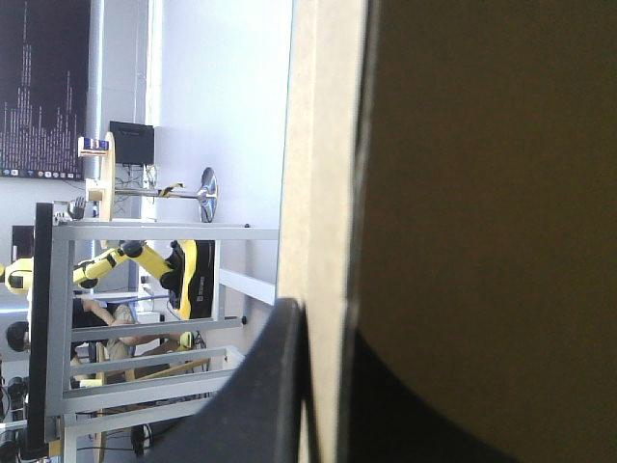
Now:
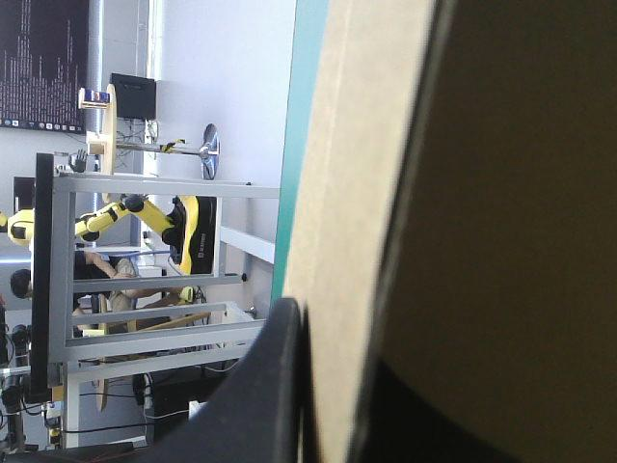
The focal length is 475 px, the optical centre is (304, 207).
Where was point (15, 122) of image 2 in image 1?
[15, 172]
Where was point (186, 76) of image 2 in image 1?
[184, 122]
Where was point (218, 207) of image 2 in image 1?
[216, 250]
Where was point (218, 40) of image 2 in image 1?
[214, 87]
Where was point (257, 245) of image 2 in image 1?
[257, 287]
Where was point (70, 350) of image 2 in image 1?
[68, 402]
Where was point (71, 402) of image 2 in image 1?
[69, 457]
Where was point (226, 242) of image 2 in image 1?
[225, 285]
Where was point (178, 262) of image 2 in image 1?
[177, 307]
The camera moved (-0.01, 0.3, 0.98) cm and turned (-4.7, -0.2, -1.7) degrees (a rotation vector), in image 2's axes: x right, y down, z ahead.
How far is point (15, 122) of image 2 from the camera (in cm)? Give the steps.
Match in image 1: (15, 172)
Lens distortion: small
Corrected for the turn = (15, 172) rotated by (4.7, 0.2, 1.7) degrees = (16, 124)
Disparity in y = 124 − 122 = 2 px, too small to triangulate
Depth ≈ 381.8 cm
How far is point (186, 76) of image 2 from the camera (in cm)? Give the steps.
Match in image 1: (184, 122)
Lens distortion: small
Corrected for the turn = (184, 122) rotated by (4.7, 0.2, 1.7) degrees = (187, 78)
Disparity in y = 78 − 76 = 2 px, too small to triangulate
Depth ≈ 334.8 cm
